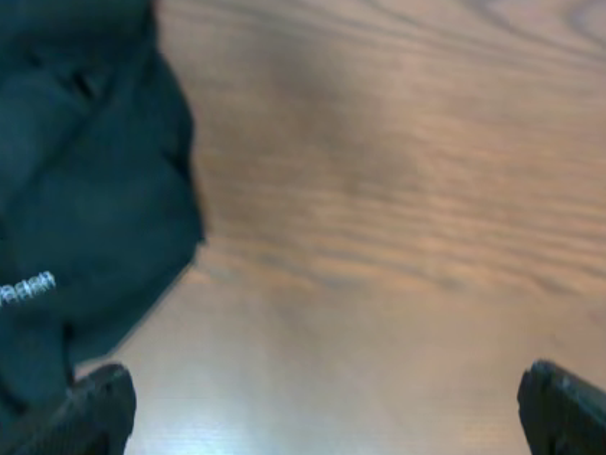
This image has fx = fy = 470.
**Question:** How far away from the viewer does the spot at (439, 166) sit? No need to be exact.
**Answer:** 36 centimeters

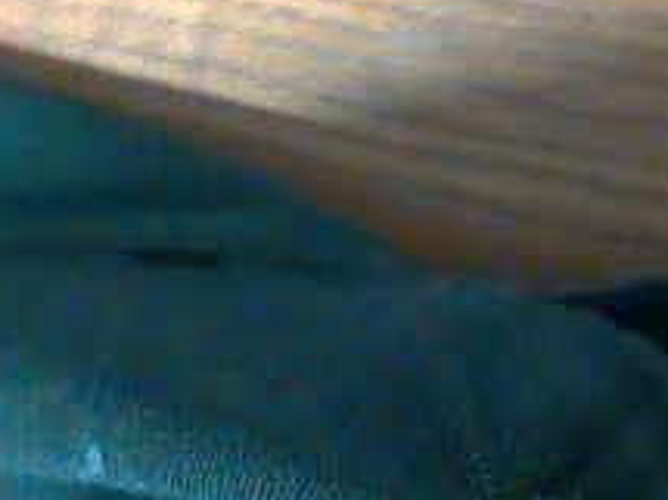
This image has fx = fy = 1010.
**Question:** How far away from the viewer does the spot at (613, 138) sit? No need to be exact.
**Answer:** 18 centimeters

